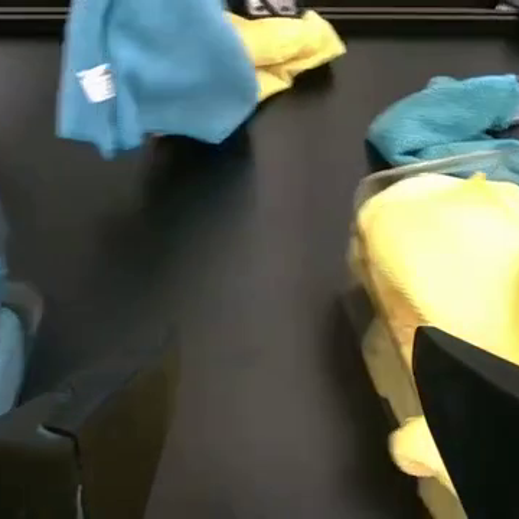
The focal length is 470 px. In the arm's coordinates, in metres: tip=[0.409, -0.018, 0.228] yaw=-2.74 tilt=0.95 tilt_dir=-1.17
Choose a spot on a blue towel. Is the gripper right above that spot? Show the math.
Blue towel: pixel (157, 74)
Spot straight below the gripper: (275, 490)
Offset right in the picture ~ -0.092 m
Offset up in the picture ~ 0.286 m
Picture right, in the arm's axes = (cos(yaw), sin(yaw)) = (cos(-2.74), sin(-2.74)) = (-0.920, -0.391)
Picture up, in the arm's axes = (-sin(yaw), cos(yaw)) = (0.391, -0.920)
Move = offset right * picture right + offset up * picture up = -0.092 * (-0.920, -0.391) + 0.286 * (0.391, -0.920) = (0.196, -0.227) m
Target = tip + move = (0.409, -0.018) + (0.196, -0.227) = (0.605, -0.245) m
Distance to move = sqrt(0.196**2 + (-0.227)**2) = 0.300 m
Lined up (within 0.02 m)? 0.300 >= 0.02, so no
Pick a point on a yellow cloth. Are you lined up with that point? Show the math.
Yellow cloth: pixel (291, 43)
Spot straight below the gripper: (275, 490)
Offset right in the picture ~ 0.021 m
Offset up in the picture ~ 0.400 m
Picture right, in the arm's axes = (cos(yaw), sin(yaw)) = (cos(-2.74), sin(-2.74)) = (-0.920, -0.391)
Picture up, in the arm's axes = (-sin(yaw), cos(yaw)) = (0.391, -0.920)
Move = offset right * picture right + offset up * picture up = 0.021 * (-0.920, -0.391) + 0.400 * (0.391, -0.920) = (0.137, -0.376) m
Target = tip + move = (0.409, -0.018) + (0.137, -0.376) = (0.546, -0.394) m
Distance to move = sqrt(0.137**2 + (-0.376)**2) = 0.400 m
Lined up (within 0.02 m)? 0.400 >= 0.02, so no
